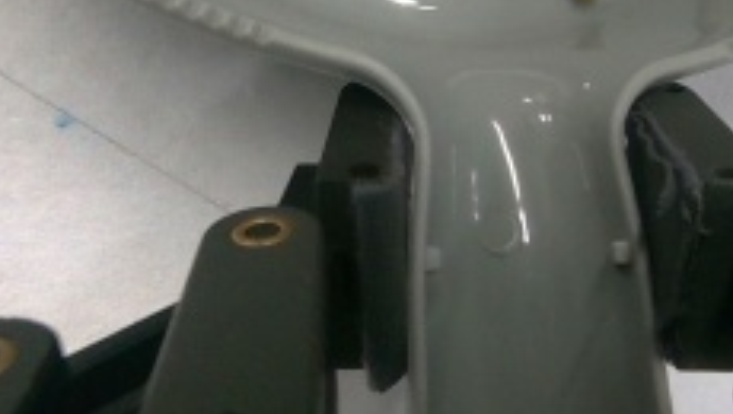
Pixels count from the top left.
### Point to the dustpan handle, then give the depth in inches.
[530, 371], 3.1 inches

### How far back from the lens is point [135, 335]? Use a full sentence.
Point [135, 335] appears at a camera distance of 3.0 inches.

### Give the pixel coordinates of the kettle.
This photo doesn't show any kettle.

